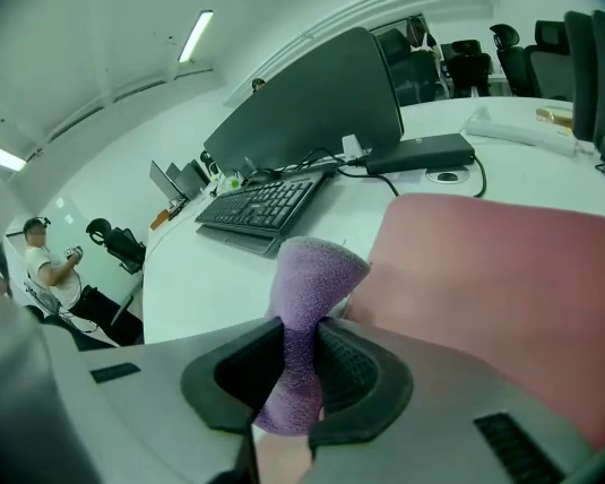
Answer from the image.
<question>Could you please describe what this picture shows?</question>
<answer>A gripper holds a purple cloth above a white desk with a keyboard, a dark monitor and a pink item, while a person stands in the office background.</answer>
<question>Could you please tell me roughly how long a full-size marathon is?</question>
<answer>About 42.2 kilometres</answer>
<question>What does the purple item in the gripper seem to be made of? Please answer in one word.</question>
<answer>Fabric</answer>
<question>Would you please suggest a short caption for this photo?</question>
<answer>Gripper at work in an office</answer>
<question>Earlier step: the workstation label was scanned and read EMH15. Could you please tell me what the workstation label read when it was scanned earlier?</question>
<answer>The workstation label read EMH15.</answer>
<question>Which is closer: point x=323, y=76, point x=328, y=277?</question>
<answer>point x=328, y=277</answer>
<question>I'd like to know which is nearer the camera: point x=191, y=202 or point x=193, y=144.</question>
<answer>point x=191, y=202</answer>
